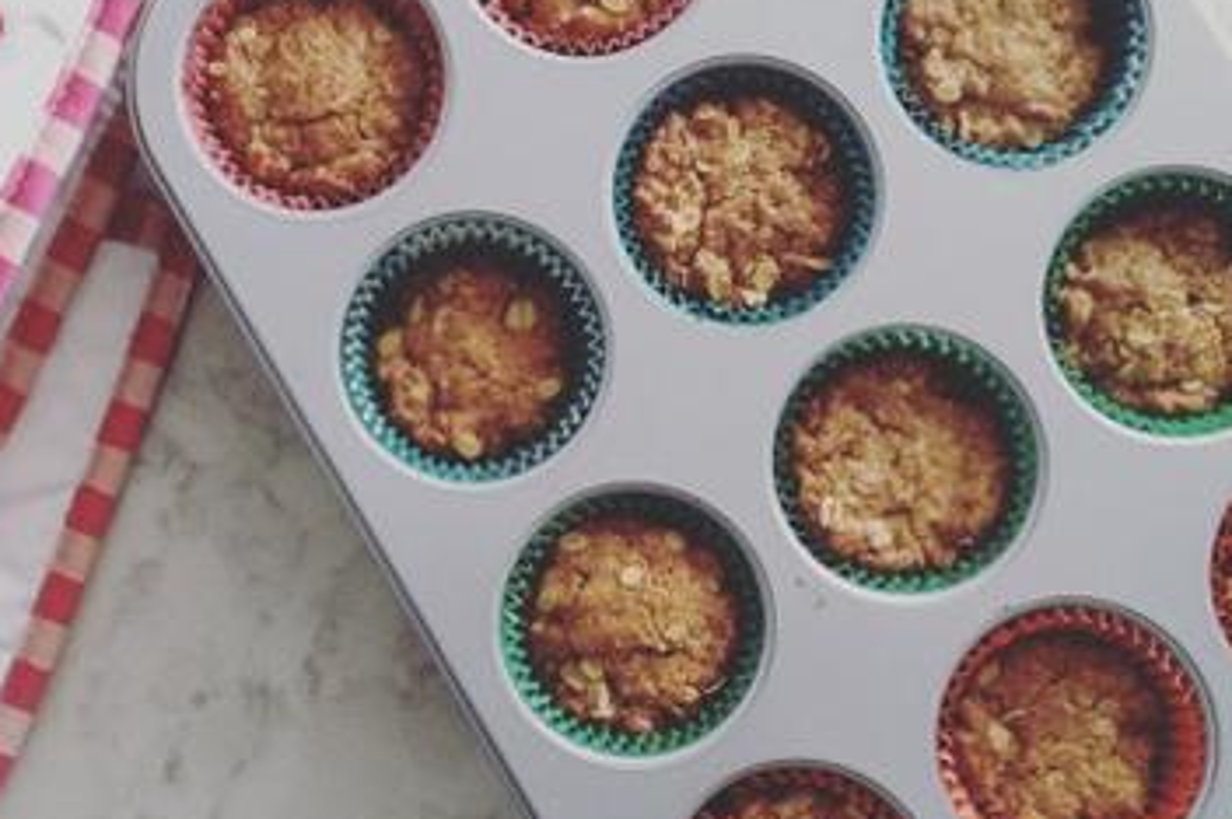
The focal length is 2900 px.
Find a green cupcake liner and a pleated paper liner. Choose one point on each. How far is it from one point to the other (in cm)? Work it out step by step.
Green cupcake liner: at (1009, 425), depth ≈ 74.8 cm
Pleated paper liner: at (1170, 764), depth ≈ 74.7 cm
Offset across the image ≈ 9.7 cm
Depth offset = 74.8 − 74.7 = 0.1 cm
Distance = √(offset across the image² + depth offset²) = √(9.7² + 0.1²) = 9.7 cm
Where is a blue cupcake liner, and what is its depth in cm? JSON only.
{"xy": [432, 257], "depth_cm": 75.8}
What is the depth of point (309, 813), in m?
0.81
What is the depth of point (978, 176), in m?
0.73
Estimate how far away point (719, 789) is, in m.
0.74
